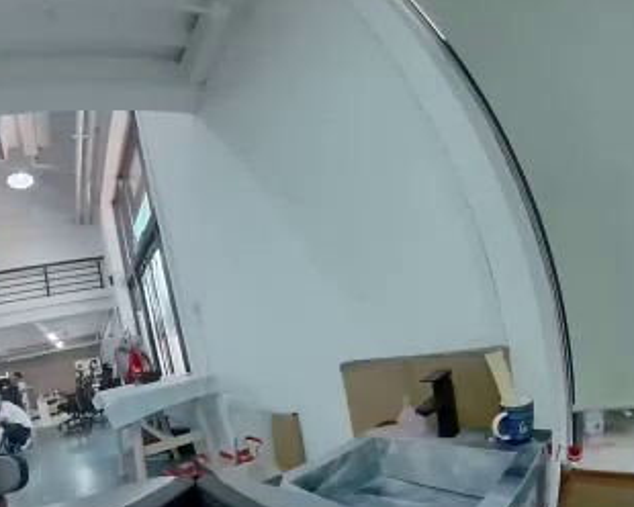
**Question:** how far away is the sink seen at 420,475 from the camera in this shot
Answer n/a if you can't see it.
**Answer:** Roughly 0.73 m

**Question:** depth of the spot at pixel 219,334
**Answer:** Roughly 1.99 m

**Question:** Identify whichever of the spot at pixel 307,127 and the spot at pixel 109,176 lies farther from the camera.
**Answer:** The spot at pixel 109,176

